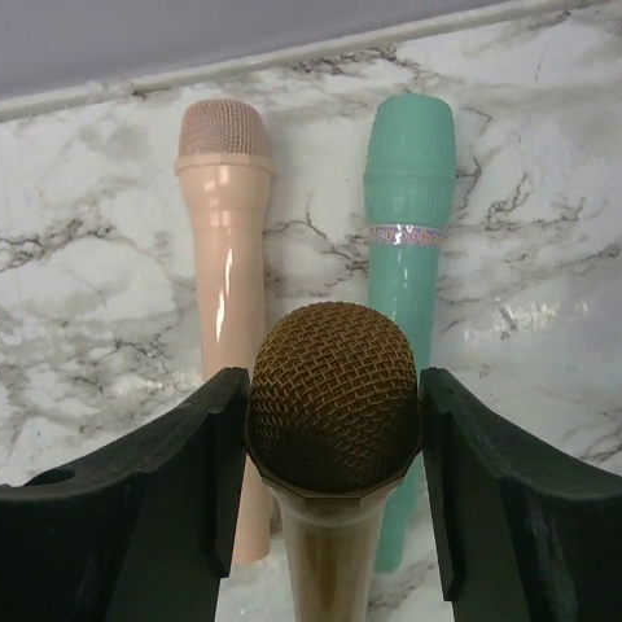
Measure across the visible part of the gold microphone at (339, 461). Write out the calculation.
Real size: about 4.1 cm
Edges: (254, 461), (411, 461)
Size in pixels = 411 - 254 = 157 px
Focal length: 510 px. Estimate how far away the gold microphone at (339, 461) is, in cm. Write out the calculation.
Distance from the camera = focal length * real size / size in pixels = 510 * 4.1 / 157 = 13.3 cm
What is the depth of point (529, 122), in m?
0.27
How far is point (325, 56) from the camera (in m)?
0.28
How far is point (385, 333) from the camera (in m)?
0.14
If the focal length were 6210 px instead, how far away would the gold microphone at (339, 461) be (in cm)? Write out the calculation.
Distance from the camera = focal length * real size / size in pixels = 6210 * 4.1 / 157 = 162.2 cm
